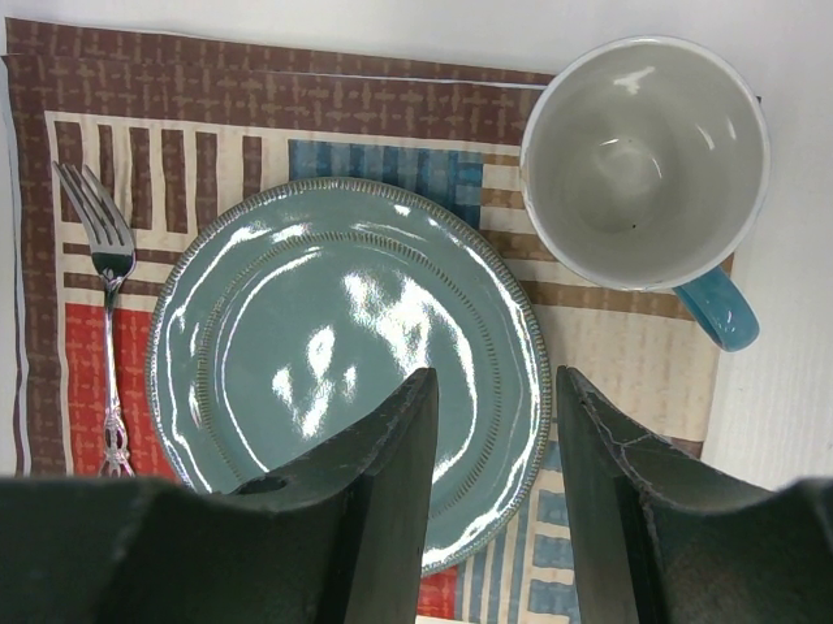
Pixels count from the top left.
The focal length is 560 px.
If the image were rotated by two quarter turns, would the blue handle sit on the right or left? Return JSON.

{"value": "left"}

If x were measured leftward from the right edge, which of the blue handle and the image centre would have the higher x, the object or the centre? Return JSON.

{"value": "the centre"}

